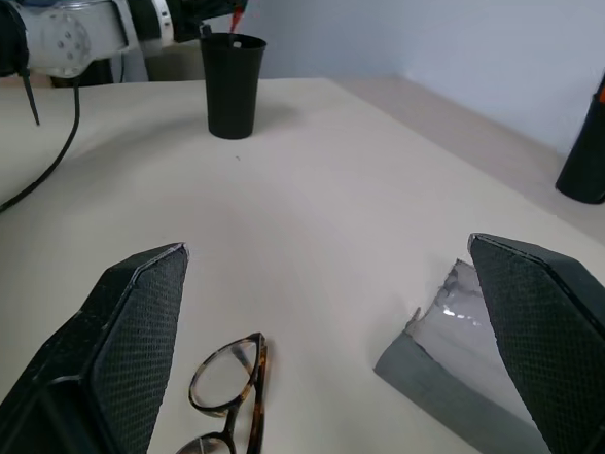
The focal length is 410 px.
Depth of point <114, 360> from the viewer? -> 6.1 centimeters
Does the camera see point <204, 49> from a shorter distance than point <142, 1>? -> no
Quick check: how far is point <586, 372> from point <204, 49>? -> 46.8 centimeters
